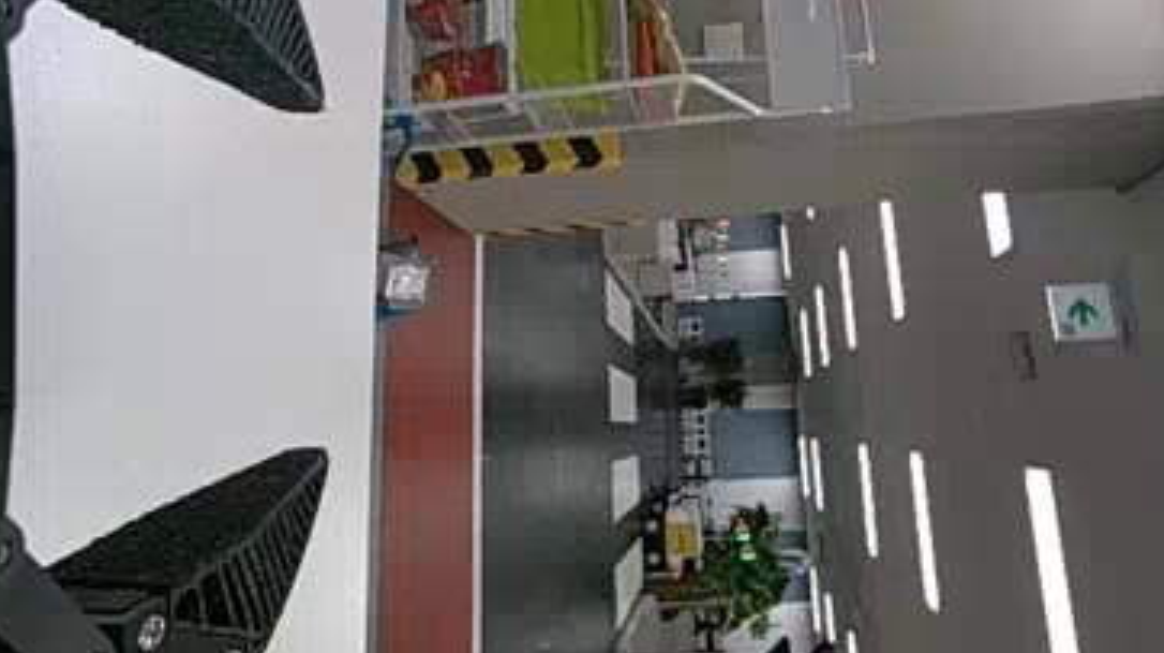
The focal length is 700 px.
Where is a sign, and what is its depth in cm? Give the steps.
Location: (1082, 316)
Edges: (1081, 283), (1085, 337)
Size in the image = √((1085 - 1081)² + (337 - 283)²) = 54 px
Actual size ≈ 22.4 cm
Depth = focal length · actual size / size in the image = 700 · 22.4 / 54 = 290.4 cm
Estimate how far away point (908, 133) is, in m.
2.247
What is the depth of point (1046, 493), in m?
3.609
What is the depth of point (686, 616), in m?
8.712
